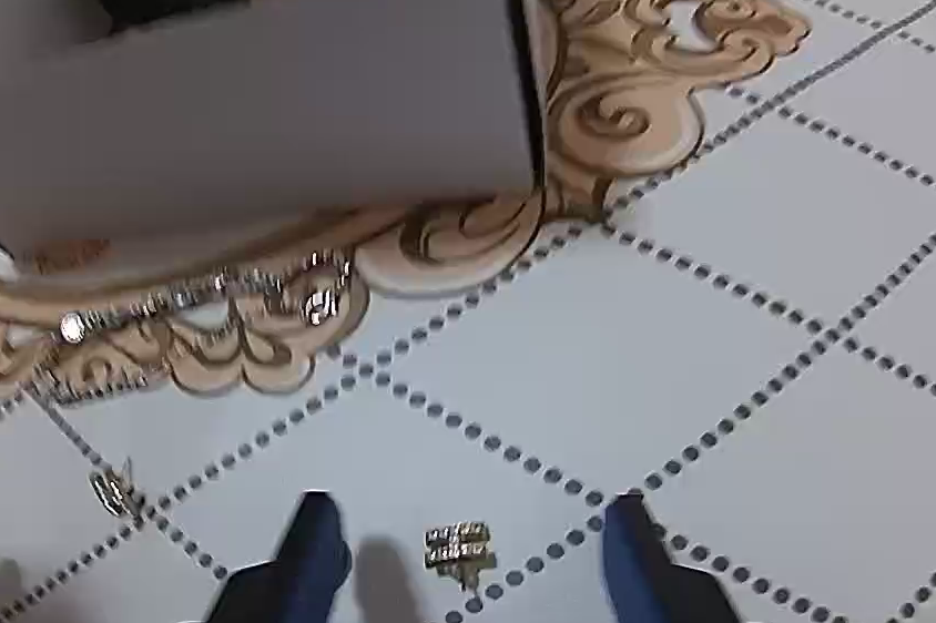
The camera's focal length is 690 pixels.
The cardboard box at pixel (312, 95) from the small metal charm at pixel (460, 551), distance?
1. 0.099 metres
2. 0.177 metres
1
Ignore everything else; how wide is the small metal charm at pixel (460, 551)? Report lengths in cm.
1.4 centimetres
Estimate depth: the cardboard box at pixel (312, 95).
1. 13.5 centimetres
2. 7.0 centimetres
1
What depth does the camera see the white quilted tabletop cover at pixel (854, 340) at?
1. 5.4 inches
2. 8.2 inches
1
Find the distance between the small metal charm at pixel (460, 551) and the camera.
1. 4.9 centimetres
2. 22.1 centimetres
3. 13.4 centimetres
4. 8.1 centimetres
3
